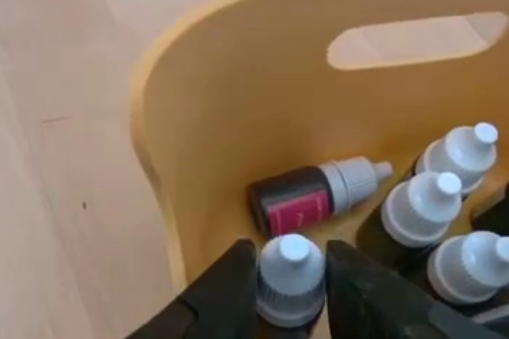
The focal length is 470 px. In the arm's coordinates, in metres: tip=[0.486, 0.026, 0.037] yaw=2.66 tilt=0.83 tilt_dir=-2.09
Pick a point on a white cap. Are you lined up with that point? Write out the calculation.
White cap: pixel (291, 280)
Spot straight below the gripper: (290, 275)
Gap right in the image ≈ -0.001 m
Gap up in the image ≈ -0.004 m
Image right, in the arm's axes = (cos(yaw), sin(yaw)) = (cos(2.66), sin(2.66)) = (-0.886, 0.463)
Image up, in the arm's axes = (-sin(yaw), cos(yaw)) = (-0.463, -0.886)
Move = gap right * image right + gap up * image up = -0.001 * (-0.886, 0.463) + (-0.004) * (-0.463, -0.886) = (0.003, 0.003) m
New position = tip + move = (0.486, 0.026) + (0.003, 0.003) = (0.489, 0.029) m
Length of the move = sqrt(0.003^2 + 0.003^2) = 0.004 m
Lined up (within 0.02 m)? 0.004 < 0.02, so yes
